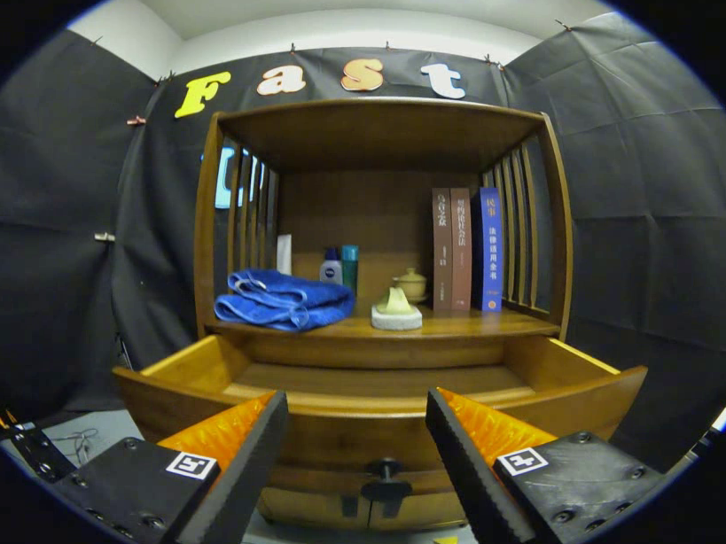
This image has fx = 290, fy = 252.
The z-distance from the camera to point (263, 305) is 15.5 in.
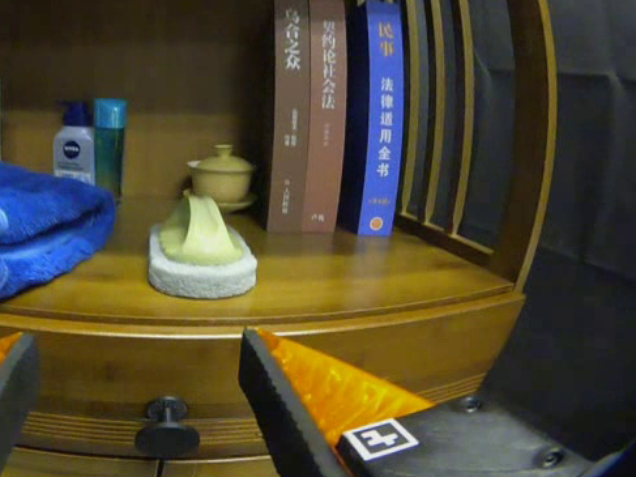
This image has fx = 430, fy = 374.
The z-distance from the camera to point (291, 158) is 16.3 in.
